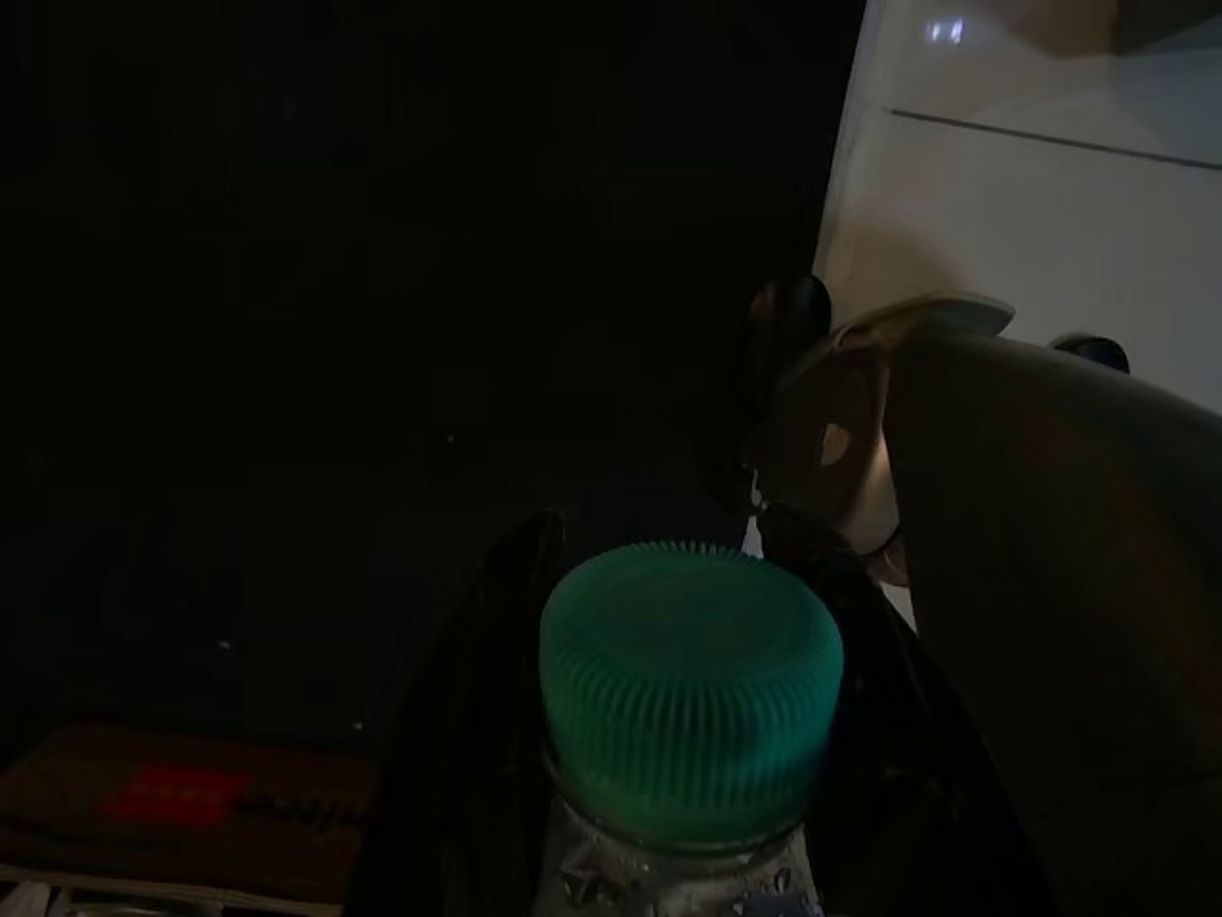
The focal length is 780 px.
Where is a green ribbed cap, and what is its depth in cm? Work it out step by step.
Pixel: (694, 660)
Opposite edges: (692, 545), (692, 845)
Apparent size = 845 - 545 = 300 px
True size ≈ 2.8 cm
Distance from the camera = focal length · true size / apparent size = 780 · 2.8 / 300 = 7.3 cm
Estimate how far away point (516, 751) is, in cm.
6.9
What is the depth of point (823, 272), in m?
0.621
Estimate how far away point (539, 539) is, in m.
0.092
